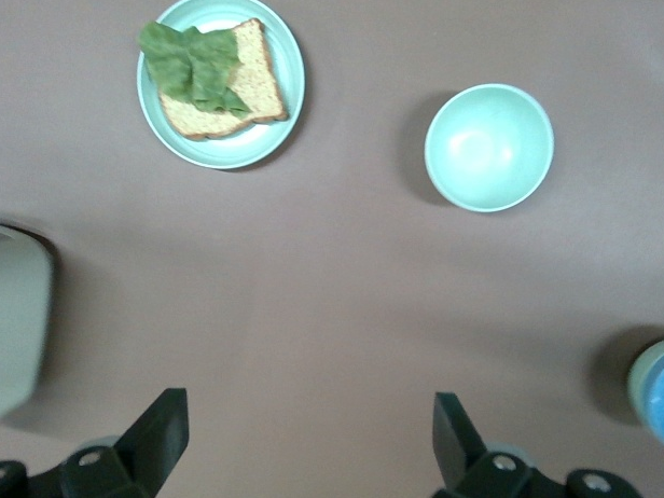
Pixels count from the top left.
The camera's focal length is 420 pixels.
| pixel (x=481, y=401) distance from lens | 54.6 centimeters |
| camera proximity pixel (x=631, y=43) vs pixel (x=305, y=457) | pixel (x=631, y=43) |
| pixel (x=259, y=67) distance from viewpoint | 48.9 centimeters |
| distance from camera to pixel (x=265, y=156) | 52.7 centimeters |
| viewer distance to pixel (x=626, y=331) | 51.9 centimeters |
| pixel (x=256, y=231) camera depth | 54.0 centimeters |
